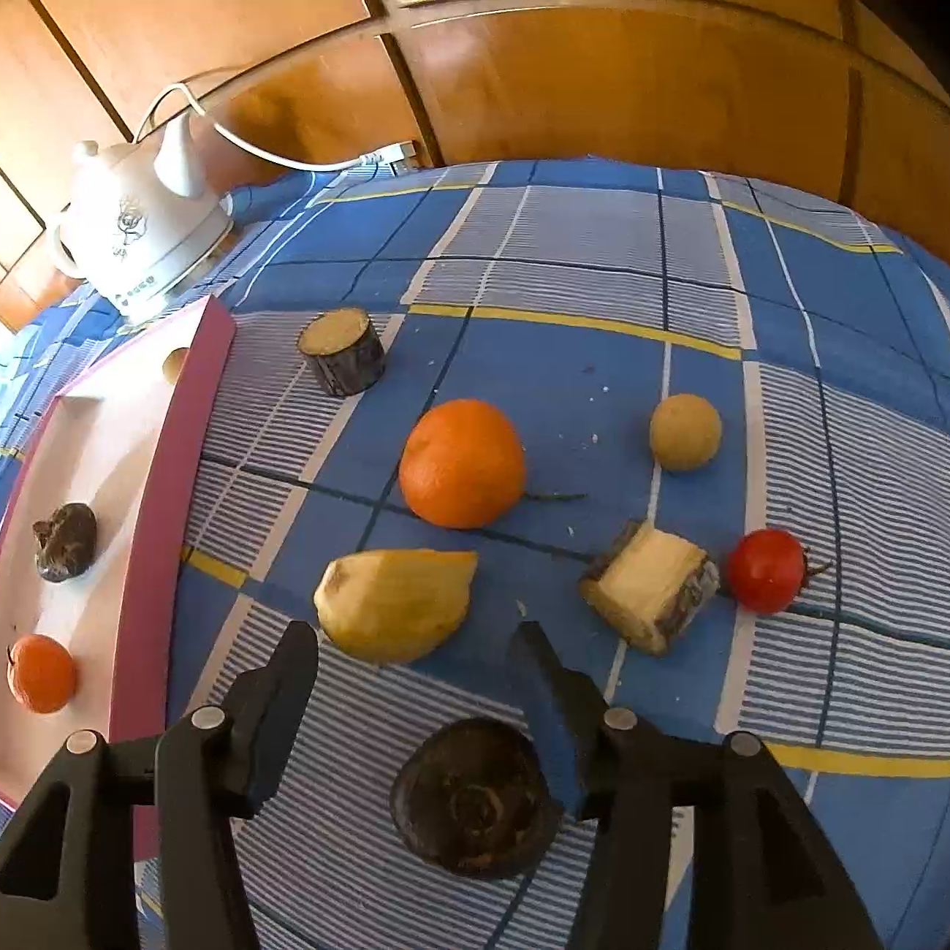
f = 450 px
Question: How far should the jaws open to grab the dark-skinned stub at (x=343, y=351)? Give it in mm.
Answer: approximately 34 millimetres

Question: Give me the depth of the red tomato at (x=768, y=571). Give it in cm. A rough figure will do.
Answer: approximately 10 centimetres

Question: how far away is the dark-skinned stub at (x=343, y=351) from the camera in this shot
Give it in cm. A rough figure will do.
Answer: approximately 18 centimetres

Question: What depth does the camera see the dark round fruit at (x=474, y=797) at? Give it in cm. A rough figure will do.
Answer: approximately 9 centimetres

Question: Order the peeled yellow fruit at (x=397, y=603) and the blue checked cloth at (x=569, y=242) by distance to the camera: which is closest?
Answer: the peeled yellow fruit

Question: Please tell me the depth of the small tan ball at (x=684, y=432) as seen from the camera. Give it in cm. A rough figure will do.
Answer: approximately 13 centimetres

